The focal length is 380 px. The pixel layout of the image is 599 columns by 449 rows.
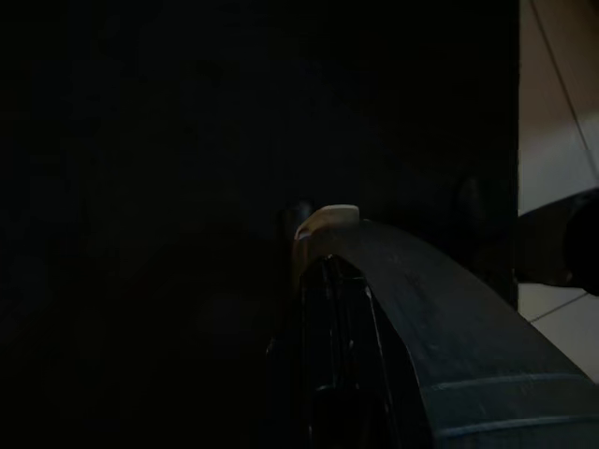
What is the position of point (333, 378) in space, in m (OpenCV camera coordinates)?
(0.006, 0.028, 0.067)

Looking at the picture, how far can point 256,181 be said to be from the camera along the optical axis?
0.579 m

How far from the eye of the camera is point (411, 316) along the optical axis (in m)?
0.117

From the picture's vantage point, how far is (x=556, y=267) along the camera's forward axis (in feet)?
1.192

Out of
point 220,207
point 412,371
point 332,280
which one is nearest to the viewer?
point 412,371

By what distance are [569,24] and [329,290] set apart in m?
0.907

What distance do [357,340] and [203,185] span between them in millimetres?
526

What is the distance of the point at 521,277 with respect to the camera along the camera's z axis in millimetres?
434

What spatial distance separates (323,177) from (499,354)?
19.48 inches

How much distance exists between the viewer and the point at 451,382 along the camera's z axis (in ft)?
0.320

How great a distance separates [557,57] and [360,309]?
851 mm

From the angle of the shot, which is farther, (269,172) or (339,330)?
(269,172)

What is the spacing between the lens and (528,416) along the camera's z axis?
0.093 metres

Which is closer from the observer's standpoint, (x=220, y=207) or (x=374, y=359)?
(x=374, y=359)

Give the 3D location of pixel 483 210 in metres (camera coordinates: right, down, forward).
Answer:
(0.309, -0.014, 0.648)

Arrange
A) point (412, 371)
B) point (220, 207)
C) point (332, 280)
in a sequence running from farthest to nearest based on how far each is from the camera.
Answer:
point (220, 207) > point (332, 280) > point (412, 371)

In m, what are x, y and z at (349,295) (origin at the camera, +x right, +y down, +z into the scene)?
(0.011, 0.017, 0.086)

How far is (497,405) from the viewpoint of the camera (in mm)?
94

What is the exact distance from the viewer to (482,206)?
0.648 meters

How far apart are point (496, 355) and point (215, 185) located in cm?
50.7

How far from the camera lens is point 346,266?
9.8 centimetres

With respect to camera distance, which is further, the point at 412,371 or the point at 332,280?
the point at 332,280

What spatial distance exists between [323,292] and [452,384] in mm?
44
